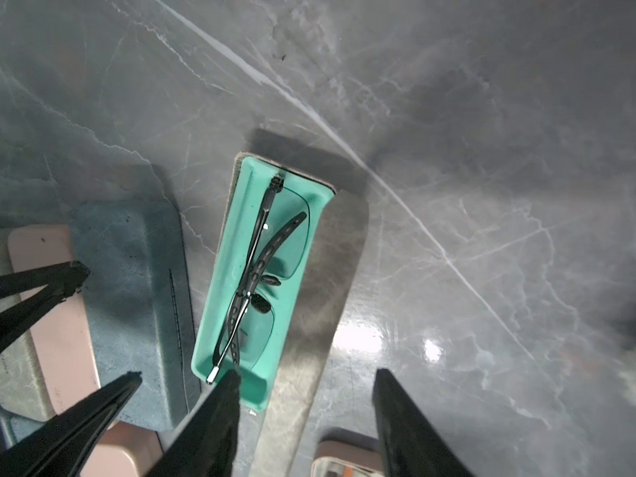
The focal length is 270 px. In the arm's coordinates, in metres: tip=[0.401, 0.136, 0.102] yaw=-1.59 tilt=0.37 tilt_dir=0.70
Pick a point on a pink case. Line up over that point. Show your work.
Pink case: pixel (39, 244)
Spot straight below the gripper: (330, 288)
Gap right in the picture: about -0.213 m
Gap up in the picture: about 0.022 m
Picture right, in the arm's axes = (cos(yaw), sin(yaw)) = (cos(-1.59), sin(-1.59)) = (-0.019, -1.000)
Picture up, in the arm's axes = (-sin(yaw), cos(yaw)) = (1.000, -0.019)
Move = gap right * picture right + gap up * picture up = -0.213 * (-0.019, -1.000) + 0.022 * (1.000, -0.019) = (0.026, 0.213) m
New position = tip + move = (0.401, 0.136) + (0.026, 0.213) = (0.427, 0.349) m
Length of the move = sqrt(0.026^2 + 0.213^2) = 0.215 m
Lined up to begin with (within 0.02 m)? 0.215 >= 0.02, so no
